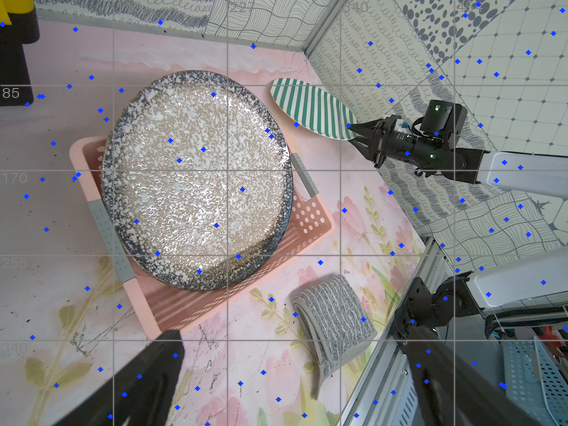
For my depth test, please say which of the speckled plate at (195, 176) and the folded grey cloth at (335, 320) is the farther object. The folded grey cloth.
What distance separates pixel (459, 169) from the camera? 44.4 cm.
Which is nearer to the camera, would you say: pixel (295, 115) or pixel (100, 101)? Pixel (100, 101).
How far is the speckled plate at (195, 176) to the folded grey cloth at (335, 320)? 29.5 cm.
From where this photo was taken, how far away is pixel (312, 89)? 69.7 cm.
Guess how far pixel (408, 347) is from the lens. 9.9 cm.
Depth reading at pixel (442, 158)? 47.2 cm.
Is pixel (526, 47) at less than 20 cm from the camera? No.
